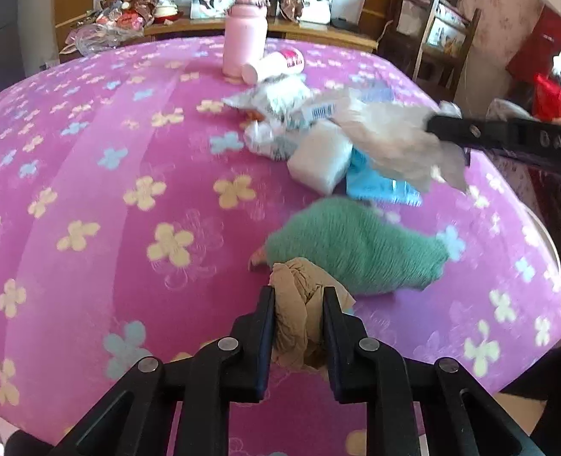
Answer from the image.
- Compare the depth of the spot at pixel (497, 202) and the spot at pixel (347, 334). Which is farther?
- the spot at pixel (497, 202)
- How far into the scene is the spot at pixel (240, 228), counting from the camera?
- 20.0 centimetres
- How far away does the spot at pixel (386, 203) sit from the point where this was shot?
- 23.9 centimetres
